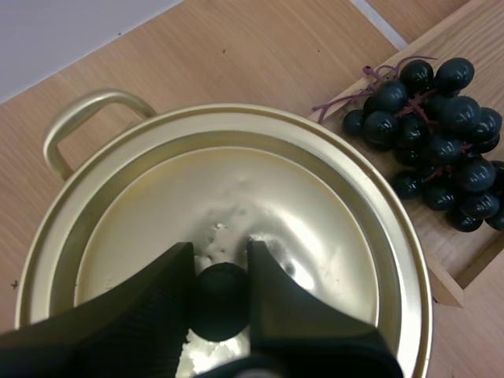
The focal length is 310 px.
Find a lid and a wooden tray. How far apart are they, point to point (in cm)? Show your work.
Lid: pixel (213, 176), depth: about 14.4 cm
Wooden tray: pixel (462, 260), depth: about 21.5 cm
Difference in the image plane: about 17.6 cm
Depth difference = 21.5 - 14.4 = 7.1 cm
Total distance = sqrt(difference in the image plane^2 + depth difference^2) = sqrt(17.6^2 + 7.1^2) = 19.0 cm
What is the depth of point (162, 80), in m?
0.233
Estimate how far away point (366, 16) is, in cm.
26.7
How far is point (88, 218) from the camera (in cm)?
13.3
